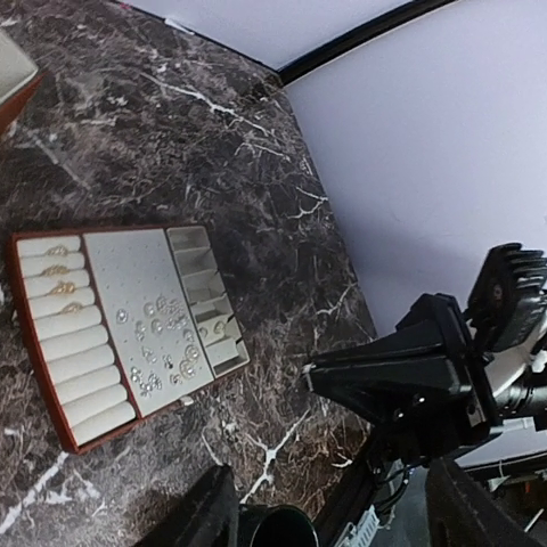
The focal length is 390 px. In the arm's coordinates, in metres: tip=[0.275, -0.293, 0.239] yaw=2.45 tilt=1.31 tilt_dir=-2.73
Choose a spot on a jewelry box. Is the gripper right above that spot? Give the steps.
Jewelry box: pixel (130, 325)
Where the gripper would land: (34, 462)
Gap right in the image ≈ 0.041 m
Gap up in the image ≈ 0.121 m
Image right, in the arm's axes = (cos(yaw), sin(yaw)) = (cos(2.45), sin(2.45)) = (-0.770, 0.638)
Image up, in the arm's axes = (-sin(yaw), cos(yaw)) = (-0.638, -0.770)
Move = gap right × image right + gap up × image up = 0.041 × (-0.770, 0.638) + 0.121 × (-0.638, -0.770) = (-0.109, -0.067) m
New position = tip + move = (0.275, -0.293) + (-0.109, -0.067) = (0.166, -0.360) m
Distance to move = √((-0.109)² + (-0.067)²) = 0.128 m
Lined up (within 0.02 m)? 0.128 ≥ 0.02, so no
